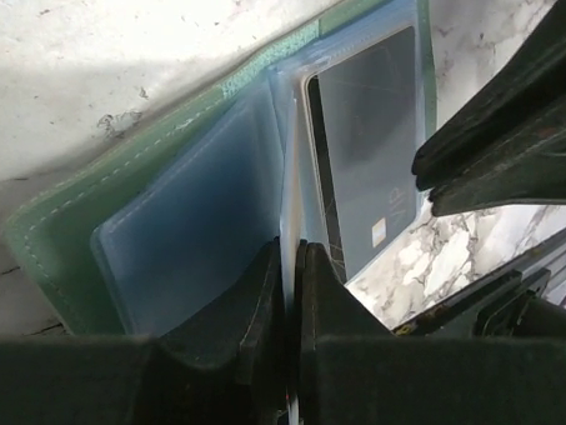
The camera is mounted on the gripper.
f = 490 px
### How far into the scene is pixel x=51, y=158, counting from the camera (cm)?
10.7 centimetres

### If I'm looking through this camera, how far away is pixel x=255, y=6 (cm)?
13.0 centimetres

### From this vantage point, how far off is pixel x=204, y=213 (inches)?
5.3 inches

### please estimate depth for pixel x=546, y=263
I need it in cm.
52.7 centimetres

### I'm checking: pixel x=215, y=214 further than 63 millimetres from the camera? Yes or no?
Yes

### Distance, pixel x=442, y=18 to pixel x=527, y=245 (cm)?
31.4 centimetres

